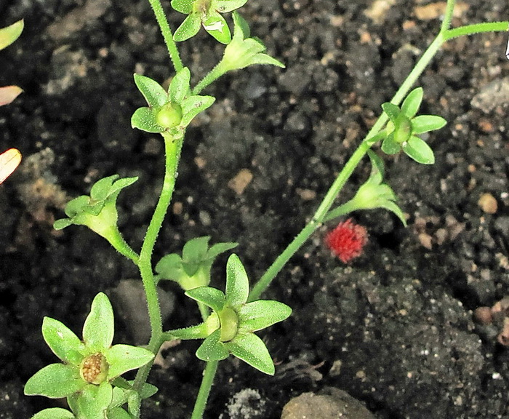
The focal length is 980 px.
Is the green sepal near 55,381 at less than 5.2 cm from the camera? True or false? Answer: false
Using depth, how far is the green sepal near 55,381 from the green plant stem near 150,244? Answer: 1.6 cm
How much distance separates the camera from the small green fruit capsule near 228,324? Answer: 9.6 cm
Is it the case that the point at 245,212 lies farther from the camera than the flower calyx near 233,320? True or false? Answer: true
